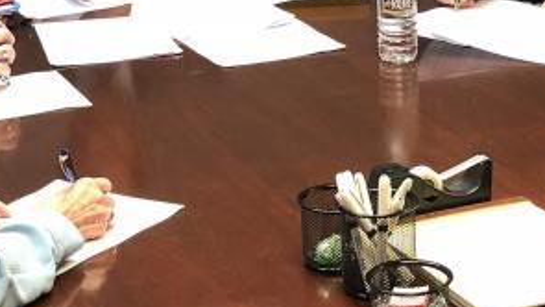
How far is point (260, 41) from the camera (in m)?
2.602
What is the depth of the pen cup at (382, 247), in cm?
152.5
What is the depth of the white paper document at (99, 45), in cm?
268.0
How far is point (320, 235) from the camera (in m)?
1.604
